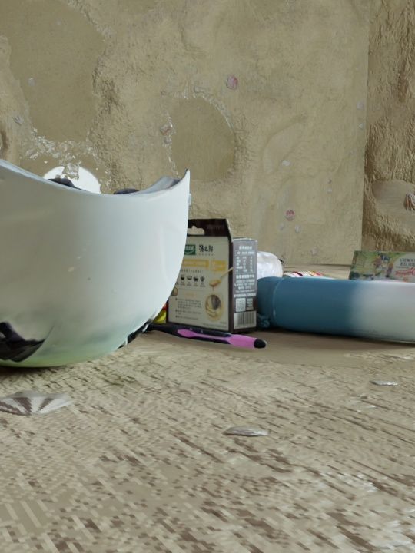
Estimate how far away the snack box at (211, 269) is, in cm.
81.0
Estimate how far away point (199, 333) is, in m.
0.715
